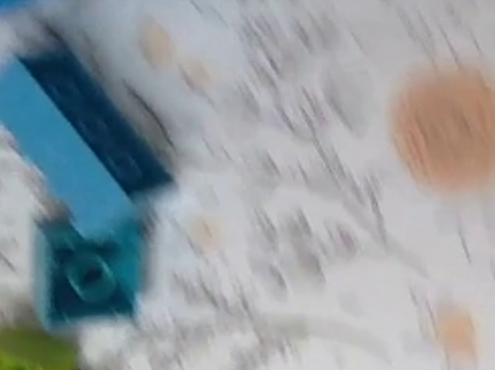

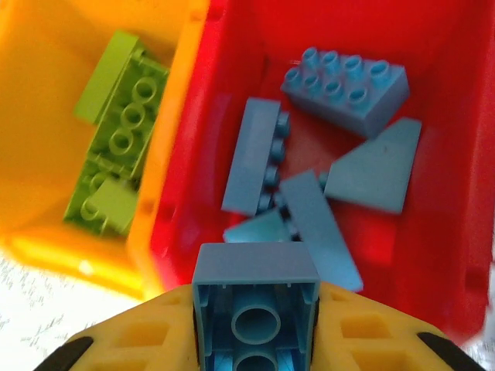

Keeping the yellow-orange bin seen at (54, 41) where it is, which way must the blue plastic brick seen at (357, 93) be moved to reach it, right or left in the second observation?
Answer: left
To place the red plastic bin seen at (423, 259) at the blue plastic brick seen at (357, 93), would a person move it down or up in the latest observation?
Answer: up
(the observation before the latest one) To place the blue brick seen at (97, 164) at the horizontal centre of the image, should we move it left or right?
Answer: right
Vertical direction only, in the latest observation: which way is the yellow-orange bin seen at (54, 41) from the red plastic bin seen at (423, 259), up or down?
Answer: up
